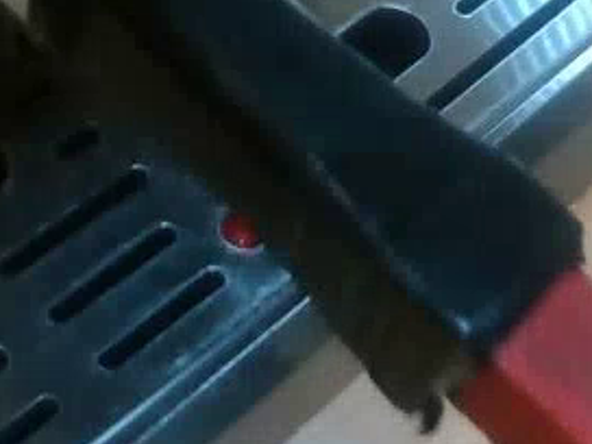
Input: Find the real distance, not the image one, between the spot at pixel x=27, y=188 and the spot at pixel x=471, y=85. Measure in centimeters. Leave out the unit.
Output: 12.0
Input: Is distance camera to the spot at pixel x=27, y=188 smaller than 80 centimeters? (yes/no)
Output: yes
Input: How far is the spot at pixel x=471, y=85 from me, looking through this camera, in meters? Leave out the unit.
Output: 0.358
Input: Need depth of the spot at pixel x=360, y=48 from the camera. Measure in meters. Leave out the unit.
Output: 0.360
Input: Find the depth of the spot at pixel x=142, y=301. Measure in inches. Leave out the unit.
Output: 12.1
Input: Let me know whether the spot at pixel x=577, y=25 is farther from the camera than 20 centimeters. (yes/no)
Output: yes
